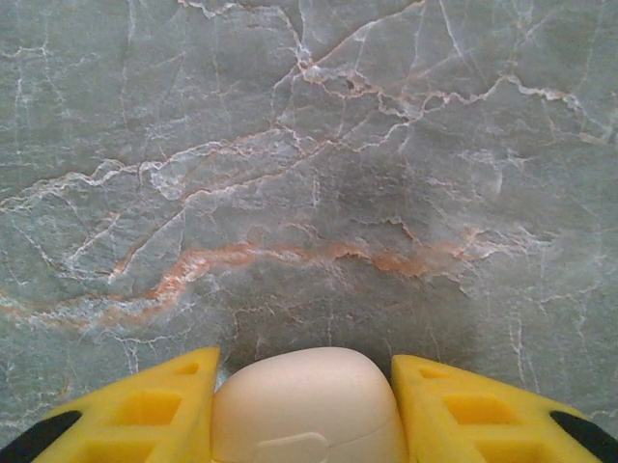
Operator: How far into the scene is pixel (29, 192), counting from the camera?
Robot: 107mm.
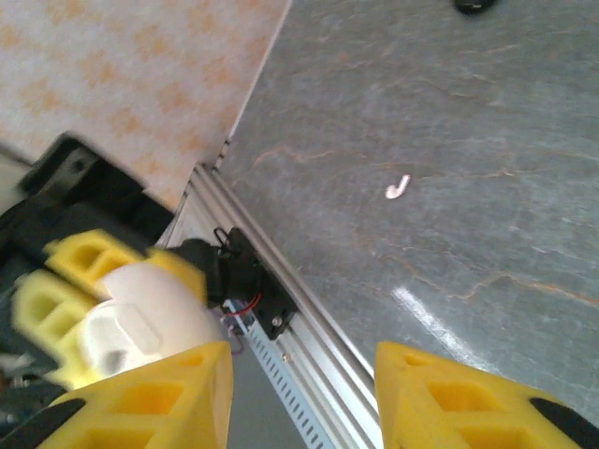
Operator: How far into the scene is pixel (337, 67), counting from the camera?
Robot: 500mm.
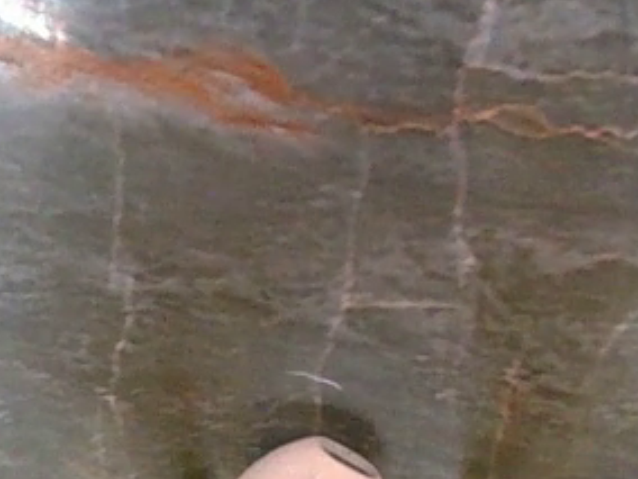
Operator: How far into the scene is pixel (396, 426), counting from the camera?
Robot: 84mm.
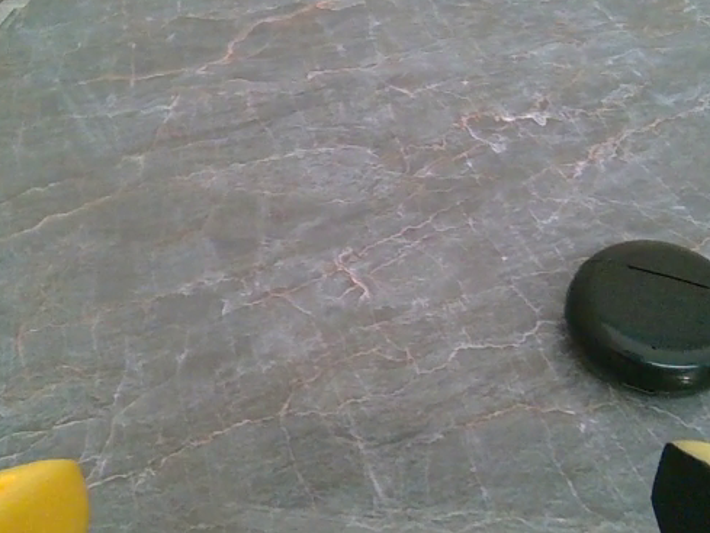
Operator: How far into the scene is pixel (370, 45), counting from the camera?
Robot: 286mm.
